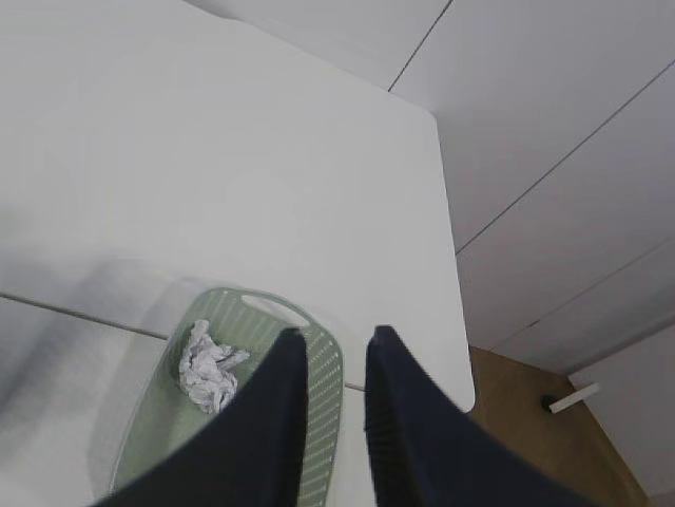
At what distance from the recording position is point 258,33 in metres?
0.881

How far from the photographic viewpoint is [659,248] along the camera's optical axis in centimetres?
126.0

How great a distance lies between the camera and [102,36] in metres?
0.703

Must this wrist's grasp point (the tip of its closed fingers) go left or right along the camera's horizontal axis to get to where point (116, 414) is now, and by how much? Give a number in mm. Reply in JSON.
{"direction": "left", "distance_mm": 189}

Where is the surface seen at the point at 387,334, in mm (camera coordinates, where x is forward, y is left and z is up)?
(113, -10, -22)

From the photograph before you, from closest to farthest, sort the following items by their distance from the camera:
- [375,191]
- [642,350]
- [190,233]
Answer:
1. [190,233]
2. [375,191]
3. [642,350]

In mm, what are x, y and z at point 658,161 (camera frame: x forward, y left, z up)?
(1056, -645, 145)

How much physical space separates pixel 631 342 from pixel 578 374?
8.28 inches

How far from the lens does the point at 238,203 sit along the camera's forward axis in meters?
0.644

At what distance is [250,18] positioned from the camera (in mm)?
876

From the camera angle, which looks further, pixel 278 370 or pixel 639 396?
pixel 639 396

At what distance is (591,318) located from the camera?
1503 mm

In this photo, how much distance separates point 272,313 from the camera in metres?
0.483

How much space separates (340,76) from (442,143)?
0.265 m

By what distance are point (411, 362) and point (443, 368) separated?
1.875 ft

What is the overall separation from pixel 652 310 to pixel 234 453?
5.402 feet

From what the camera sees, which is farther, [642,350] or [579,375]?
[579,375]

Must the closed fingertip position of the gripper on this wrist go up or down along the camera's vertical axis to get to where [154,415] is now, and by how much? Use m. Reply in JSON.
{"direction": "down", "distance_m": 0.130}

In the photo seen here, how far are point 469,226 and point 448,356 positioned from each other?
2.085 ft

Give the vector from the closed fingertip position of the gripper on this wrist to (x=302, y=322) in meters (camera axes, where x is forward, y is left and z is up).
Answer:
(0.366, 0.034, -0.059)

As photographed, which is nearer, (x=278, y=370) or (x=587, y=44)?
(x=278, y=370)

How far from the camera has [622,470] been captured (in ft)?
5.339

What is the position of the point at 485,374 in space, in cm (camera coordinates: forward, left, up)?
(161.6, -45.3, -44.0)

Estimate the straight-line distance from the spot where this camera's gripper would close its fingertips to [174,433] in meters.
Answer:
0.392

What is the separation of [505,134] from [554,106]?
0.329 feet

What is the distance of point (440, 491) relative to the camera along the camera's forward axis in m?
0.060

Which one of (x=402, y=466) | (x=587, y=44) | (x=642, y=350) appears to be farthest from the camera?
(x=642, y=350)
